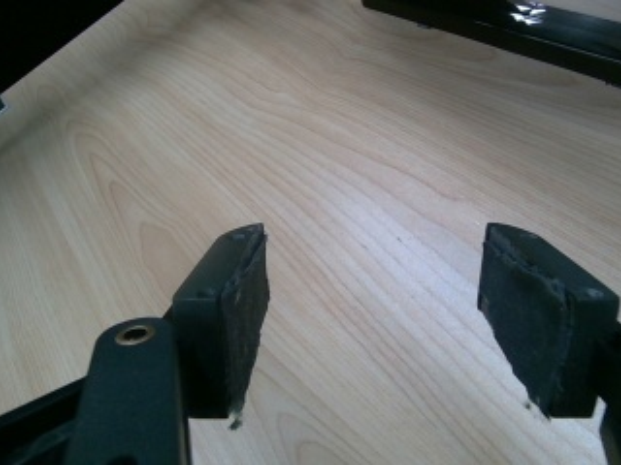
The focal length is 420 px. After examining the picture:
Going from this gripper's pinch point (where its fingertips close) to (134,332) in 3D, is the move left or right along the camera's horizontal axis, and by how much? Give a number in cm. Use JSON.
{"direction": "left", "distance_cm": 4.5}

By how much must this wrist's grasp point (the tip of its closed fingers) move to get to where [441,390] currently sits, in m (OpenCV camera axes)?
(0.035, 0.056, 0.052)

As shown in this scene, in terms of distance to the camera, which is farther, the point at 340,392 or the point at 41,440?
the point at 340,392

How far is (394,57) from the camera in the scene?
0.275 m

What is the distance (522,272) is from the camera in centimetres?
7.9

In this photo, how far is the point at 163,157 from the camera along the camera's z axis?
0.309 meters

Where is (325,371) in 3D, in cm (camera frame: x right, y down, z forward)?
(0.7, 6.1, 18.6)

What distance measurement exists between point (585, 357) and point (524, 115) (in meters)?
0.182

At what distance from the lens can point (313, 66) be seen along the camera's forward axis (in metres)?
0.301

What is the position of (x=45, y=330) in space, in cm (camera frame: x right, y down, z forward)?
(-15.8, 5.9, 26.3)

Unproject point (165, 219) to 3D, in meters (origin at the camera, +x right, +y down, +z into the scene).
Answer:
(-0.091, -0.008, 0.275)

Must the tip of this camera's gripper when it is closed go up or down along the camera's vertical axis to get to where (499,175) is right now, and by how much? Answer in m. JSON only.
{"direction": "up", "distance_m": 0.035}

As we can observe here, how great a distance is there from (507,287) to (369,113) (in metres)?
0.192

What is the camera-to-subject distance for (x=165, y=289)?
24.4 cm

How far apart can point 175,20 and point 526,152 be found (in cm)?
36.0

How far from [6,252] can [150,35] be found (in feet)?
0.780

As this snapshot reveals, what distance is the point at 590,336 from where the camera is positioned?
0.217ft

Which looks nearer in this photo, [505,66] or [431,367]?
[431,367]

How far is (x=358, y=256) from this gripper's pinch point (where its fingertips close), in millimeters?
98

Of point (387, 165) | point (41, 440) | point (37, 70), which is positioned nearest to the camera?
point (41, 440)

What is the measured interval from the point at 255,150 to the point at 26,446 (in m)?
0.230

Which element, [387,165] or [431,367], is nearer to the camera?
[431,367]

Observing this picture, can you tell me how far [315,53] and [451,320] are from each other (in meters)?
0.222

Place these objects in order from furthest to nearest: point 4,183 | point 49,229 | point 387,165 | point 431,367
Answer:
point 4,183, point 49,229, point 387,165, point 431,367

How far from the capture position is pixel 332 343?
19.1 cm

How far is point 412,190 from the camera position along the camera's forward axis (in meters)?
0.217

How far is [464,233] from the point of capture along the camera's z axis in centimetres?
19.4
